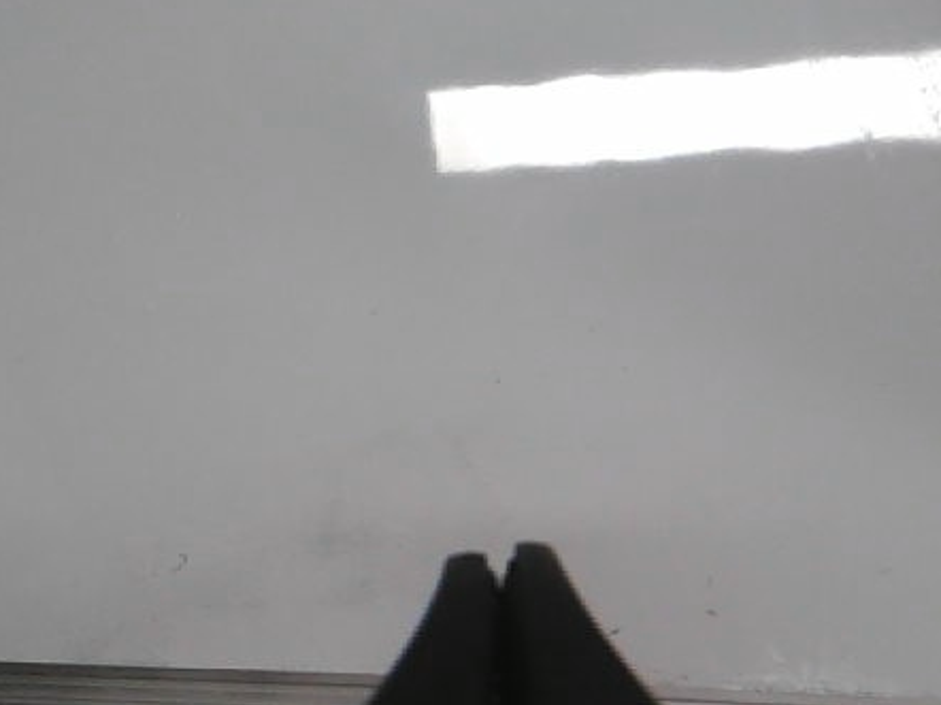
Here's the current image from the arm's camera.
how far in front of the tool tip is the whiteboard seen at column 248, row 282, along the approach
I need it in centimetres. Roughly is fine.
17 cm.
does the gripper's pointing line pass within 4.1 cm of the whiteboard seen at column 248, row 282
(yes/no)
No.
